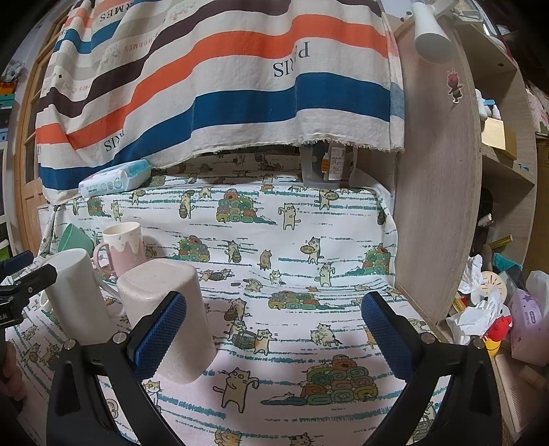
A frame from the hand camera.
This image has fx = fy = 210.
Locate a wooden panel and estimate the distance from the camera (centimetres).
x=436, y=206, 24cm
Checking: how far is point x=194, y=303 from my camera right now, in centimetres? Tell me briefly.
The camera sees point x=194, y=303 at a depth of 16cm.
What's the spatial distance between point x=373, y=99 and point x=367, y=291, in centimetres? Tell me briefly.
As the crow flies, point x=373, y=99 to point x=367, y=291 is 33cm.
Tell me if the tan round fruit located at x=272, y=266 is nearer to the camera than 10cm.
I can't tell, because I don't see any tan round fruit.
